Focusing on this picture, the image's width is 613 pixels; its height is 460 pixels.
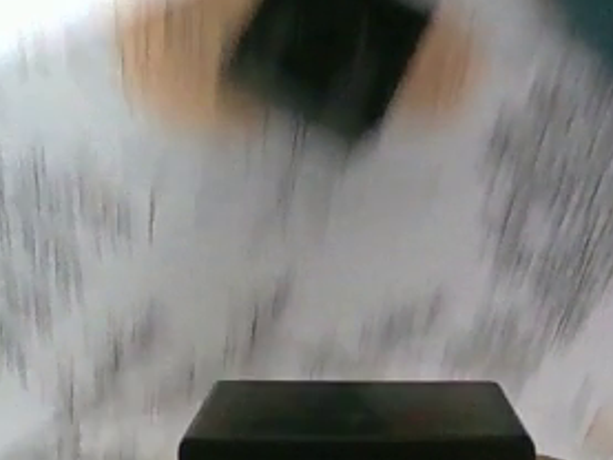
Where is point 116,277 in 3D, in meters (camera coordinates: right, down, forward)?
(-0.037, 0.009, 0.169)

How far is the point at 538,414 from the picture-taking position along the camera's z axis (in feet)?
0.59

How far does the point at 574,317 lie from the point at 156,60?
10.3 cm

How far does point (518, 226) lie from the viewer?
0.18 metres

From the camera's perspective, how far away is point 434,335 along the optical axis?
17.9cm

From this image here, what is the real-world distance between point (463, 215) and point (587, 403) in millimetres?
48

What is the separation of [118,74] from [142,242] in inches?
1.34

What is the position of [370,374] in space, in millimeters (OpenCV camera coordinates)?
(13, 29, 176)

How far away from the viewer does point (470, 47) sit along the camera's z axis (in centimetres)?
18.6

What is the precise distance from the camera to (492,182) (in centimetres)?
18.4

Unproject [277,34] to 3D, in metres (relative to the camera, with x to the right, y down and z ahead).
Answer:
(-0.005, -0.036, 0.155)

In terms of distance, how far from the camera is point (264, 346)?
0.17m

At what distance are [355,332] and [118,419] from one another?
0.05m

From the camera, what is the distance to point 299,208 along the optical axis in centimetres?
17.6

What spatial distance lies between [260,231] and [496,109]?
5.9 cm

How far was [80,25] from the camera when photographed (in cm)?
17.2

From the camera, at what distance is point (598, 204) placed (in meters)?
0.19

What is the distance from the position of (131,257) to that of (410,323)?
0.06m
